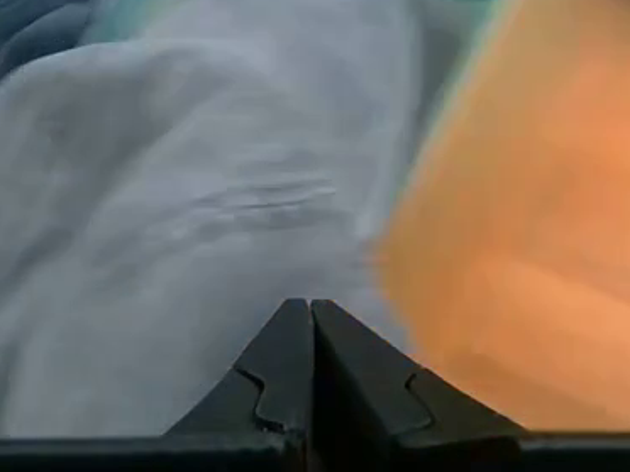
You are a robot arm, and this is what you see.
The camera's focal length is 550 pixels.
The image puts the spot at pixel column 596, row 352 at a depth of 7 in.
Between the spot at pixel column 541, row 276 and the spot at pixel column 339, row 310, the lens is nearest to the spot at pixel column 339, row 310.
Measured from the camera, the spot at pixel column 173, row 227 is 5 in away.
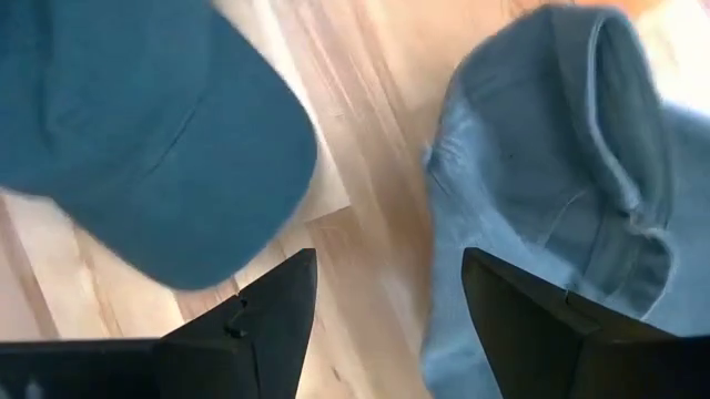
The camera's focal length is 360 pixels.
The image puts the pale hat located at column 555, row 166 at a depth of 7 in.
Between the spot at pixel column 22, row 355 and the dark hat located at column 145, row 122, the lens is nearest to the spot at pixel column 22, row 355.
Measured from the camera, the spot at pixel column 610, row 218 is 7 in away.
